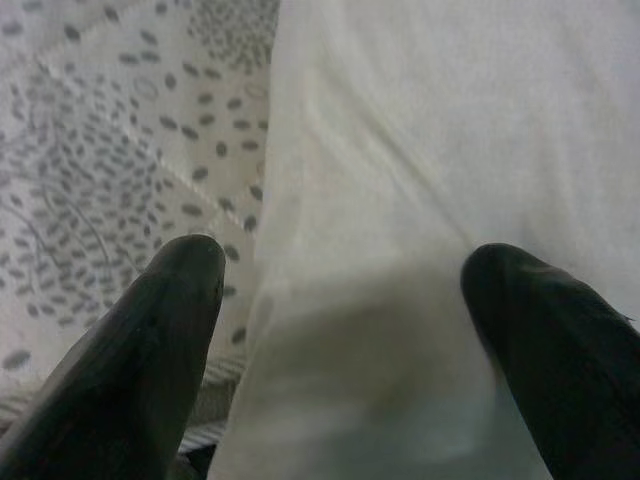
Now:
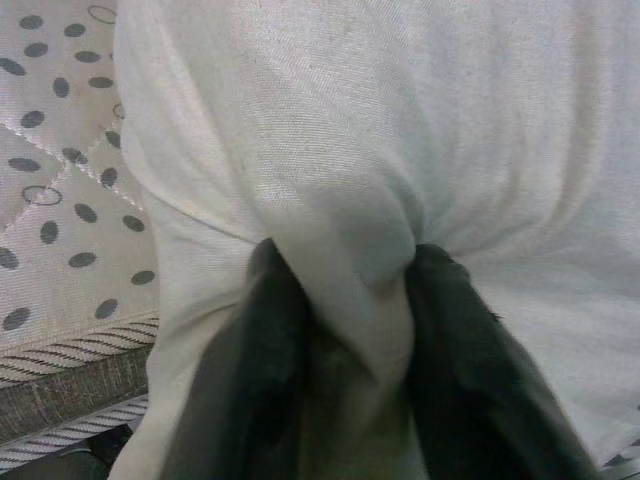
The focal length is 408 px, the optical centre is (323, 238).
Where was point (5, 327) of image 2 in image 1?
hidden
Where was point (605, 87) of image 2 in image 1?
out of view
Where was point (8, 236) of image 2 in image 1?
hidden
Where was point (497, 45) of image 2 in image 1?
out of view
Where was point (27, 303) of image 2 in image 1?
hidden
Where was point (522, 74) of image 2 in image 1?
out of view
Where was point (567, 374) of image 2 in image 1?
out of view
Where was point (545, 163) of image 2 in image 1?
out of view
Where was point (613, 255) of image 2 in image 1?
out of view
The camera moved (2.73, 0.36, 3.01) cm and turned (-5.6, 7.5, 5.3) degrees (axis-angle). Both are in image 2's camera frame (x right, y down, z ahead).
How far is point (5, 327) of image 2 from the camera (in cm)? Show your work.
In image 1: hidden, so can't triangulate
Depth by eye ≈ 13.4 cm
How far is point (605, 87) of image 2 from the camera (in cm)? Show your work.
In image 1: out of view, so can't triangulate
Depth by eye ≈ 8.7 cm
